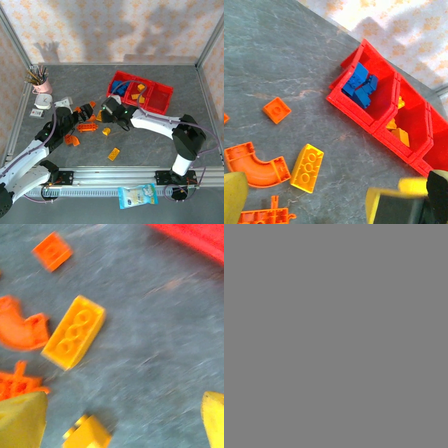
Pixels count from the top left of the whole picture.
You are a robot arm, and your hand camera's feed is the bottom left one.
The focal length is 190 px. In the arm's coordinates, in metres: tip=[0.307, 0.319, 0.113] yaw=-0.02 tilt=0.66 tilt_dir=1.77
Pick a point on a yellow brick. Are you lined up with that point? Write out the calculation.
Yellow brick: pixel (74, 331)
Spot straight below the gripper: (140, 383)
Gap right in the image ≈ -0.062 m
Gap up in the image ≈ 0.049 m
Image right, in the arm's axes = (cos(yaw), sin(yaw)) = (cos(-0.02), sin(-0.02)) = (1.000, -0.020)
Image up, in the arm's axes = (-sin(yaw), cos(yaw)) = (0.020, 1.000)
Move = gap right · image right + gap up · image up = -0.062 · (1.000, -0.020) + 0.049 · (0.020, 1.000) = (-0.061, 0.050) m
Target = tip + move = (0.307, 0.319) + (-0.061, 0.050) = (0.246, 0.369) m
Distance to move = √((-0.061)² + 0.050²) = 0.079 m
Lined up (within 0.02 m)? 0.079 ≥ 0.02, so no
